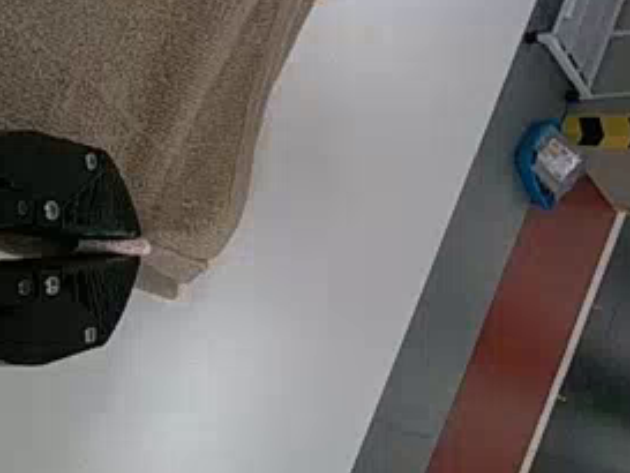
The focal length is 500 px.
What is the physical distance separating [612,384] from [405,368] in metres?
2.057

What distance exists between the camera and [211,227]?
23.8 cm

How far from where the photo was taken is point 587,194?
2361 millimetres

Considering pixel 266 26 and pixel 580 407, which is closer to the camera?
pixel 266 26

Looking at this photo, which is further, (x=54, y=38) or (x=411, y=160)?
(x=411, y=160)

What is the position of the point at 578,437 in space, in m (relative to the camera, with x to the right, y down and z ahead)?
(1.514, 1.157, 2.868)

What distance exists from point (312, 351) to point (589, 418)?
126.10 inches

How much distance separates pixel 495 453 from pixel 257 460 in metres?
2.265

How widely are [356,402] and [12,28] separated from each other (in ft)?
1.002

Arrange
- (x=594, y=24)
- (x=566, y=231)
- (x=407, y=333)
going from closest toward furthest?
(x=407, y=333) → (x=594, y=24) → (x=566, y=231)

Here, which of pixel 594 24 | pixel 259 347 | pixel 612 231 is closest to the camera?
pixel 259 347

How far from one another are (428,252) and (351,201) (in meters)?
0.092

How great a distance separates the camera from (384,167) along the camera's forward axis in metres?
0.342

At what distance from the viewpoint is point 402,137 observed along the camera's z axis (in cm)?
34.7

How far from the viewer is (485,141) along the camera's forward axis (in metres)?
1.791

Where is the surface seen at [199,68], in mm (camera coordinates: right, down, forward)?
(-52, -76, 226)

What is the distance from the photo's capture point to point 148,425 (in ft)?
0.877

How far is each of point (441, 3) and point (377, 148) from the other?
0.113 meters

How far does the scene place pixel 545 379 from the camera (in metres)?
2.433

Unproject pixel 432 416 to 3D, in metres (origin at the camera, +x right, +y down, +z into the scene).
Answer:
(0.445, 0.683, 1.891)

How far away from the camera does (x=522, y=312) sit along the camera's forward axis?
2182mm

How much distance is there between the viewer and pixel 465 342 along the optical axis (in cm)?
193.9

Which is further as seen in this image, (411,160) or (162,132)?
(411,160)
